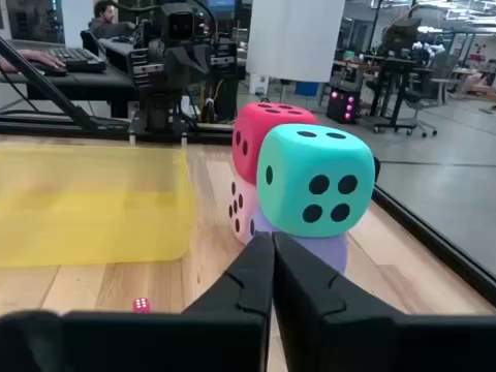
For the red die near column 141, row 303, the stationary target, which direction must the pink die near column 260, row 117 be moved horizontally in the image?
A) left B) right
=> A
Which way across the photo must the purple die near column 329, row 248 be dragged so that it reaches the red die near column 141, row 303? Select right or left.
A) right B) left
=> B
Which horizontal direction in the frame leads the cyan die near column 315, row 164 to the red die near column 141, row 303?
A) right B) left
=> B
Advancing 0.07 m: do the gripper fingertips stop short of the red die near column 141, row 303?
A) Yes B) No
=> A
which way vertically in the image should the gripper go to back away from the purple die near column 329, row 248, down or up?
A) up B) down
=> A
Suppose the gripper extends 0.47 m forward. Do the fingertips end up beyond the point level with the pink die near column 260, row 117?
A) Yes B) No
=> A
